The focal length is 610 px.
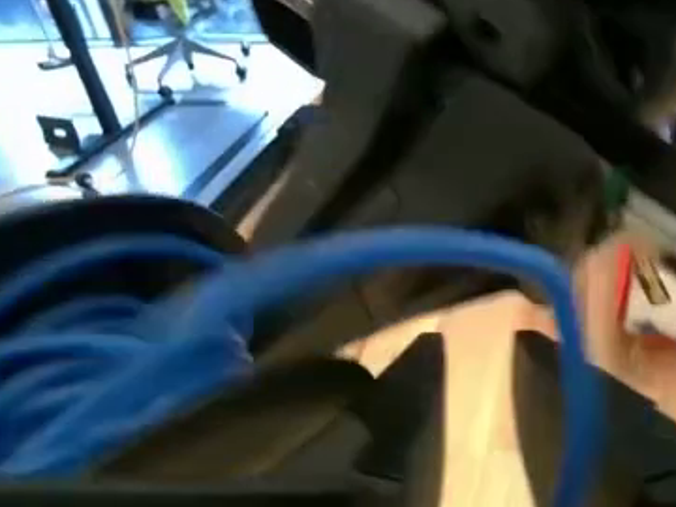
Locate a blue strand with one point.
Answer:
[571,385]

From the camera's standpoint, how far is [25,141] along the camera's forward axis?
3.02 metres

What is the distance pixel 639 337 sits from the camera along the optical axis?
1.091 feet

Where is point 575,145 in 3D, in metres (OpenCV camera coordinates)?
(0.040, -0.018, 0.098)

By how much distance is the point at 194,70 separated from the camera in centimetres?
339.3

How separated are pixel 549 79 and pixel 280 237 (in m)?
0.06

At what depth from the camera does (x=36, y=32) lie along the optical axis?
3.88 meters

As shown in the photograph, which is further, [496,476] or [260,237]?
[496,476]

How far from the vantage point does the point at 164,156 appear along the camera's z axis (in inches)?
107.03

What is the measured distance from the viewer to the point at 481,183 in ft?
0.35

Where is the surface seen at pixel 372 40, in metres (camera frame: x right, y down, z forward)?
(0.007, -0.042, 0.119)

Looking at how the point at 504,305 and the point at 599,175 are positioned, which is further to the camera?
the point at 504,305

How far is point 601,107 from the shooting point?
0.376ft

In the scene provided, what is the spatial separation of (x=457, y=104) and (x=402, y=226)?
2.5cm

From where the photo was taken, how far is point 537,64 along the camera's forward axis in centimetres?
11.5

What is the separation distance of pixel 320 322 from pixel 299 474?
62 mm

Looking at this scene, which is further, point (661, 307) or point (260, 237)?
point (661, 307)

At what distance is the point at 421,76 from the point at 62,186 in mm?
2714
